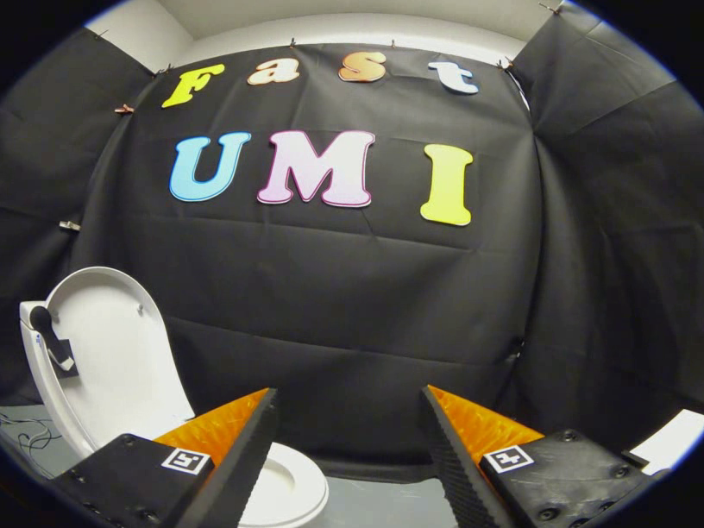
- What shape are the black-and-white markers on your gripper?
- The markers on my gripper are square.
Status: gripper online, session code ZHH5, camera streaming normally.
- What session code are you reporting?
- Session code ZHH5
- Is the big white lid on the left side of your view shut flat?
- No, the white lid is standing open.
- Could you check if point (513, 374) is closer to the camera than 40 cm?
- no
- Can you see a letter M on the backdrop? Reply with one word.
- Yes
